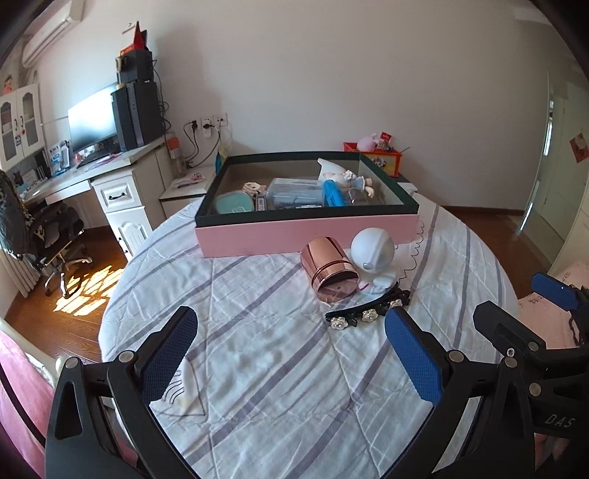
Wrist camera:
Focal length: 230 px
Before I pick it up, is the rose-gold cup wider than 98 millimeters? Reply YES or NO.
NO
If you measured the rose-gold cup with a tape, what would you get along its longest side? A rough figure will do.
My estimate is 67 millimeters.
Which of the rose-gold cup and the pink box at (246, 233) is the camera farther from?
It would be the pink box.
